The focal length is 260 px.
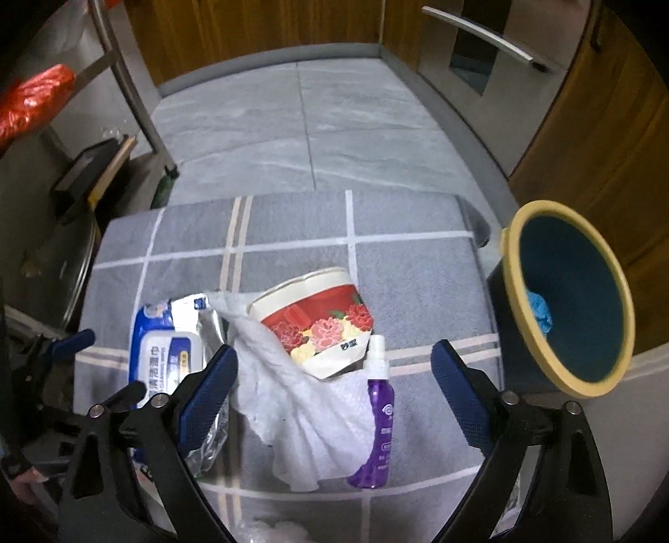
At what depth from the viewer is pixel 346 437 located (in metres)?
0.15

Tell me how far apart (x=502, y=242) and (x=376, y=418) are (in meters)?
0.22

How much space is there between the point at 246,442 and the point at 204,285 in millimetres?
159

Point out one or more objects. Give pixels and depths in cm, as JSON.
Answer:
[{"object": "bin", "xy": [540, 343], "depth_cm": 17.1}, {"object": "purple spray bottle", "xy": [376, 409], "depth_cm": 16.8}, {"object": "white tissue", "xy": [301, 384], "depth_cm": 15.3}, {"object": "red flowered paper cup", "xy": [322, 322], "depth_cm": 19.7}, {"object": "blue crumpled scrap", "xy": [540, 311], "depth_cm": 32.3}]

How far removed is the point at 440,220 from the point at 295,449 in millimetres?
270

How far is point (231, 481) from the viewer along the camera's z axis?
0.534 ft

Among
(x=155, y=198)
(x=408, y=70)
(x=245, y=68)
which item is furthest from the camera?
(x=245, y=68)

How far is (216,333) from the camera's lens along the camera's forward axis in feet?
0.67

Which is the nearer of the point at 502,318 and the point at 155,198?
the point at 502,318

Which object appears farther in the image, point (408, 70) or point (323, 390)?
point (408, 70)

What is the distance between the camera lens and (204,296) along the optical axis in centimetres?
21.8

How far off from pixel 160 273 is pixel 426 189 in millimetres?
589

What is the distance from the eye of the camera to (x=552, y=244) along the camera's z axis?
0.29m

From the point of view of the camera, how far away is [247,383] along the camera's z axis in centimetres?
20.3

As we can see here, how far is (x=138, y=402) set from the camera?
130mm

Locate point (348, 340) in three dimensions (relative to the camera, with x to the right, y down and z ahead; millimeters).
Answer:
(11, 49, 194)

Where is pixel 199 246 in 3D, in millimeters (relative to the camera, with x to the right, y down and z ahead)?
(-153, -33, 260)

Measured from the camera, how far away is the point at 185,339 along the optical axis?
0.632 ft
